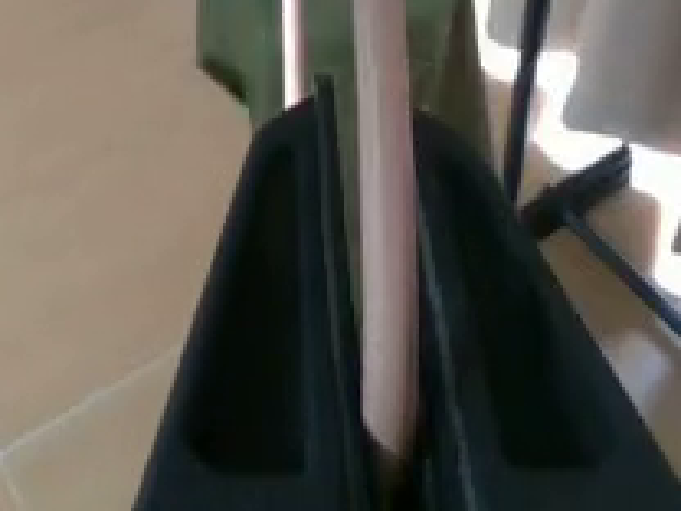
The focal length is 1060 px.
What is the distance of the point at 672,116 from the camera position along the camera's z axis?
1.113m

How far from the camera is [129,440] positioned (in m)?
1.171

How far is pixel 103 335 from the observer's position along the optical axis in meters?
1.236

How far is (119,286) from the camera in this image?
126.6 centimetres

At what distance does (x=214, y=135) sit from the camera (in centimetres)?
134.7

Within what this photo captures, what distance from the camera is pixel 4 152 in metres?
1.385

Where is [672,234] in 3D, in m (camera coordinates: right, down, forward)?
(0.355, -0.023, 1.165)

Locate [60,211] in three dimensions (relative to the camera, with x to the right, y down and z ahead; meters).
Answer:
(-0.350, -0.055, 1.328)

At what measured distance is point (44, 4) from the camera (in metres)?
1.506

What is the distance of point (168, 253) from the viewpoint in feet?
4.185

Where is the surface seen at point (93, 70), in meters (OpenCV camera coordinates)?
(-0.335, -0.251, 1.432)

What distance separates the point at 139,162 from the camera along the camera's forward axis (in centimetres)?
134.6
